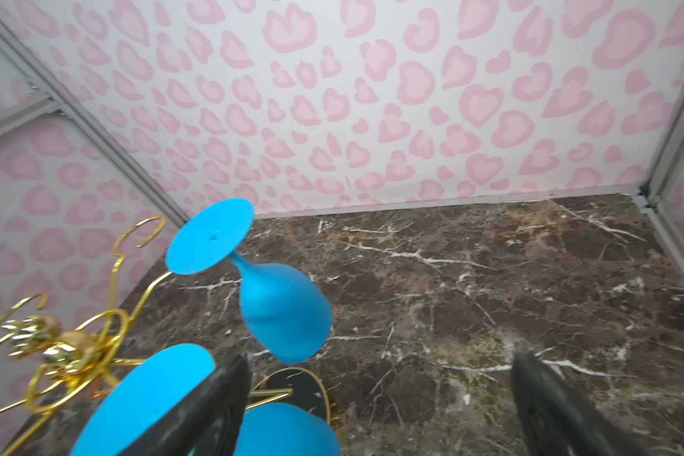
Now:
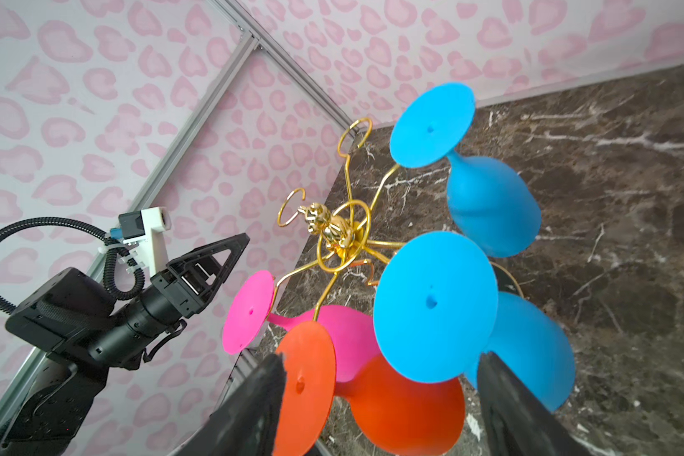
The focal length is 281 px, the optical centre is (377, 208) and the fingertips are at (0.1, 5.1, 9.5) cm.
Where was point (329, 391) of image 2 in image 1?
out of view
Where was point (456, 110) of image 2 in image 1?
[240, 223]
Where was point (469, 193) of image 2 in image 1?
[259, 299]
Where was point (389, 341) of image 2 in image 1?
out of view
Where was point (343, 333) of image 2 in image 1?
out of view
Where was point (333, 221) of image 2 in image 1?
[64, 338]
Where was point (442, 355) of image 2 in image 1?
out of view
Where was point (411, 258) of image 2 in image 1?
[139, 381]
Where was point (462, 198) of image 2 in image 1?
[252, 304]
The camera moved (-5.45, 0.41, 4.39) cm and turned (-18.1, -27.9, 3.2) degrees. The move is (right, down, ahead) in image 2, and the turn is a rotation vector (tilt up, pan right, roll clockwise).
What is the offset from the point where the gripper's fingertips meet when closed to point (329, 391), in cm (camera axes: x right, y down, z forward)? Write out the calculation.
In image 1: out of view, so can't triangulate
Estimated depth ≈ 18.1 cm
Right of the camera ≈ -3.1 cm
Down from the camera ≈ 11.0 cm
Offset = (right, down, depth) − fingertips = (-3.1, 11.0, 18.1) − (0.1, 5.1, 9.5) = (-3.2, 5.9, 8.6) cm
If I closed now, would that point be between the fingertips? no
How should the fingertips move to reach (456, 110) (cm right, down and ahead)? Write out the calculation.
In image 1: (240, 223)
Lens distortion: small
Corrected for the turn = (240, 223) rotated by (18.1, 27.9, -3.2) degrees = (384, 137)
Shift in x = 384 − 456 = -72 px
Pixels from centre = 384 − 377 = 7 px
Depth = (focal length × move right − pixels from centre × move ahead) ÷ shift = (281 × (-5.45) − 7 × 4.39) ÷ (-72) = (-1531.45 − 30.73) ÷ (-72) = -1562.18 ÷ (-72) = 21.7 cm
Right of the camera ≈ 6.1 cm
Down from the camera ≈ -7.1 cm
Offset = (right, down, depth) − fingertips = (6.1, -7.1, 21.7) − (0.1, 5.1, 9.5) = (6.0, -12.2, 12.2) cm
If I closed now, would that point be between the fingertips? no
